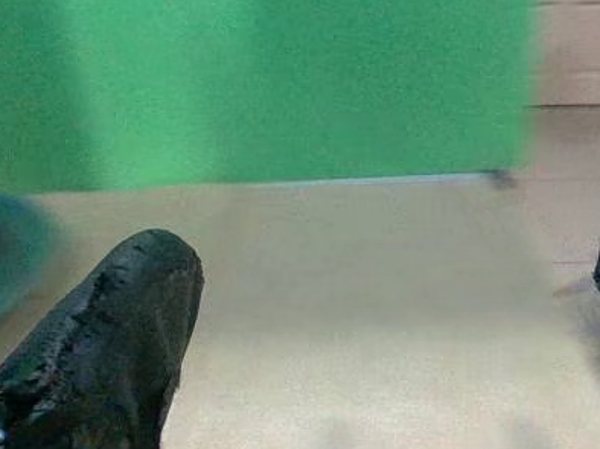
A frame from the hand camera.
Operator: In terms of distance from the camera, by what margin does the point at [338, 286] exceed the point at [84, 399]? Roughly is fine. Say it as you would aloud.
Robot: Three hundred thirty-seven millimetres.
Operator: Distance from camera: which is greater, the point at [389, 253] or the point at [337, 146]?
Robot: The point at [337, 146].
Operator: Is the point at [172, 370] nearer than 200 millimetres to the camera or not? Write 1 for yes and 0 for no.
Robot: 1
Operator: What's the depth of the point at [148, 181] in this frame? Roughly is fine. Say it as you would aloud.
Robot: Five hundred sixty-eight millimetres.
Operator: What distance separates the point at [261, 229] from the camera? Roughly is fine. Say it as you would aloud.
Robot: Four hundred ninety millimetres.
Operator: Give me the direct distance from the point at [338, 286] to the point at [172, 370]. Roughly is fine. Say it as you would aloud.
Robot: Three hundred twenty-two millimetres.
